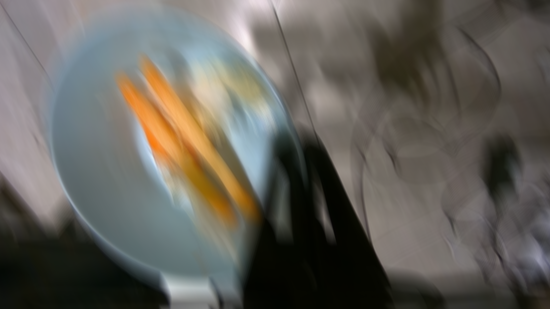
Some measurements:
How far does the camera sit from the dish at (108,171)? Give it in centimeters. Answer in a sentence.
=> The distance between the lens and the dish at (108,171) is 15.6 cm.
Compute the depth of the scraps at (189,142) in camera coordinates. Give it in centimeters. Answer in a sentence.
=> Looking through the camera, the scraps at (189,142) are about 14.8 cm away.
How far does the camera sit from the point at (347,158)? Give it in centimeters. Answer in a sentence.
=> Measured from the camera, the point at (347,158) is 69.5 cm away.
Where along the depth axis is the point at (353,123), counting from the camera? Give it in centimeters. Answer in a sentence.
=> The point at (353,123) lies at roughly 65.5 cm from the camera.
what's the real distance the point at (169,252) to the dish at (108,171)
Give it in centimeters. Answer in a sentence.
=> The distance separating the point at (169,252) and the dish at (108,171) is roughly 5.8 cm.
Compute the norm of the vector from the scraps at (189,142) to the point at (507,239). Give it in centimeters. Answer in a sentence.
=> Taking depth into account, the scraps at (189,142) and the point at (507,239) are 91.0 cm apart.
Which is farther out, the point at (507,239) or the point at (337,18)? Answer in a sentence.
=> Of the two, the point at (507,239) and the point at (337,18), the farther is the point at (507,239).
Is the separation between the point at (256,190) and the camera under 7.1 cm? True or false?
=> False.
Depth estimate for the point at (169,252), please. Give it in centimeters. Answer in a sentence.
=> The distance from the camera to the point at (169,252) is 15.5 cm.
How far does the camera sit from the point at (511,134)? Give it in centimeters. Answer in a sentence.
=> From the viewpoint of this photo, the point at (511,134) is 61.9 cm away.
